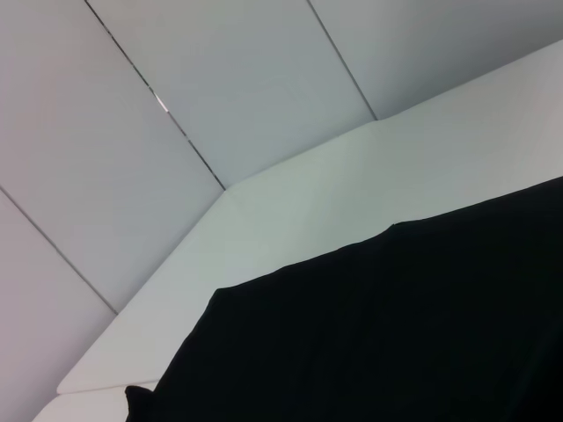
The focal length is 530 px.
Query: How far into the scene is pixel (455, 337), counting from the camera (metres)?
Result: 0.401
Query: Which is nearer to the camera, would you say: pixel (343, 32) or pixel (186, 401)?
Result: pixel (186, 401)
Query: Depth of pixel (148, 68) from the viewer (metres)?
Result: 1.073
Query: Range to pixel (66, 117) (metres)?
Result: 0.945
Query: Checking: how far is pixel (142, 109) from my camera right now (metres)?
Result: 1.067
